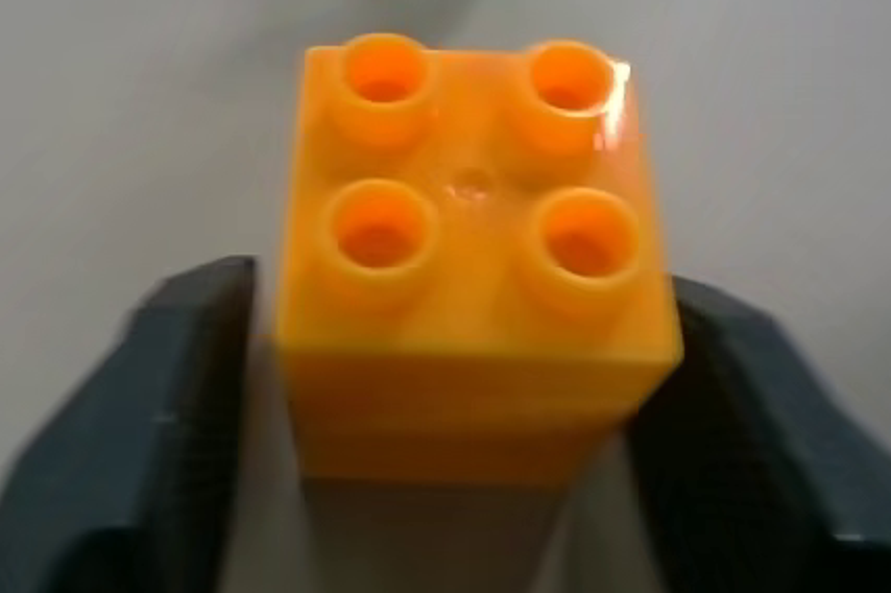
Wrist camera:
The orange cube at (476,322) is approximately 1.4 in in width.
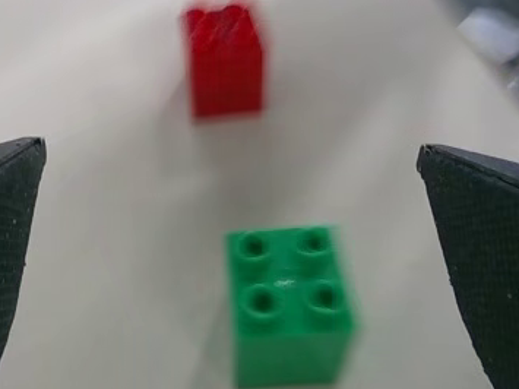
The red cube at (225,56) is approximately 1.2 in in width.
